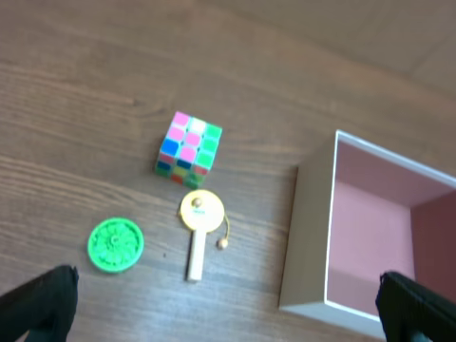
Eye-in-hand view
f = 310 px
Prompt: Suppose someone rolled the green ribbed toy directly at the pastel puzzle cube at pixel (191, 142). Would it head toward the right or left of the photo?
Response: right

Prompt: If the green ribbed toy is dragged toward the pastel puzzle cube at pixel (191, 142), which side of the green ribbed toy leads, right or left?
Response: right

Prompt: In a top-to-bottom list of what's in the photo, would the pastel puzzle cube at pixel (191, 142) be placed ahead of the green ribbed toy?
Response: yes

